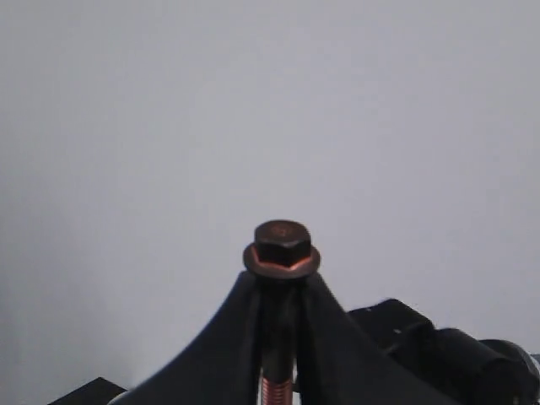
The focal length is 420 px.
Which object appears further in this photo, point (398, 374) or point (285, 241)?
point (285, 241)

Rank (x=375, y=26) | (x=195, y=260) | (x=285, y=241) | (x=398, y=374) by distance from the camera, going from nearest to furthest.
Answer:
(x=398, y=374), (x=285, y=241), (x=375, y=26), (x=195, y=260)

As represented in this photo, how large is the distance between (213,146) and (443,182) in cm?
29.1

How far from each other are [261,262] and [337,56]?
44.3 centimetres

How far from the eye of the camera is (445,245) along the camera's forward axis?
518mm

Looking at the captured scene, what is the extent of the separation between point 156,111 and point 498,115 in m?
0.420

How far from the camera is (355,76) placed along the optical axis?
504 millimetres

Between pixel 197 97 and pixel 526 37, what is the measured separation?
1.280ft

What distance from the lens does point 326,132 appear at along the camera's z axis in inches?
20.47

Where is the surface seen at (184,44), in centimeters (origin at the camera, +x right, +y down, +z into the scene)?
(-11.0, -17.9, 53.3)

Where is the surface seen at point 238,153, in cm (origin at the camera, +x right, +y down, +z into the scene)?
(-4.3, -4.1, 54.4)

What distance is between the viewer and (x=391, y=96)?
50.0 centimetres

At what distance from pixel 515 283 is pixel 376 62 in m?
0.316

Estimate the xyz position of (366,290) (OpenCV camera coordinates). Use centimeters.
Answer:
(12.4, 13.8, 54.4)

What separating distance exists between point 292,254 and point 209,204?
1.543ft

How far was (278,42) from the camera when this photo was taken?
51.3 cm

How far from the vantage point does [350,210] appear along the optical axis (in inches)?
20.88

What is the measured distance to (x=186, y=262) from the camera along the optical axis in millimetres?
584

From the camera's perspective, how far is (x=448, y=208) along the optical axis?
511 mm

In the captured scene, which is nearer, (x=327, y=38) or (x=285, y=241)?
(x=285, y=241)

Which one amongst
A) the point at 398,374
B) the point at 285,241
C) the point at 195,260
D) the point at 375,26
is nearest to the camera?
the point at 398,374

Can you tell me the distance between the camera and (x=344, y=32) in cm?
49.8

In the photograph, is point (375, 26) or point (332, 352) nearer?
point (332, 352)
